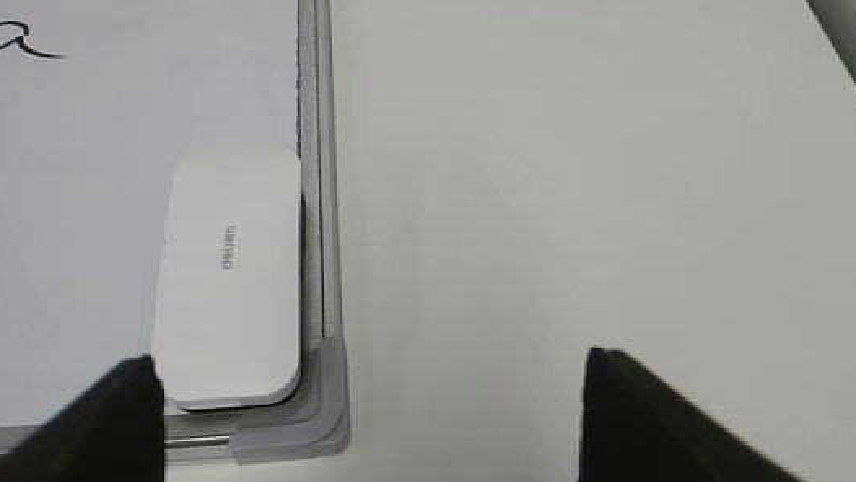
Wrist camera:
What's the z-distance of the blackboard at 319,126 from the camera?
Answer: 432 millimeters
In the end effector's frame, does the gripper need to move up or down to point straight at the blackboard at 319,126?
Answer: down
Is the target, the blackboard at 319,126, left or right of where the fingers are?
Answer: left
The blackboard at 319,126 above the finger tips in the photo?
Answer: yes
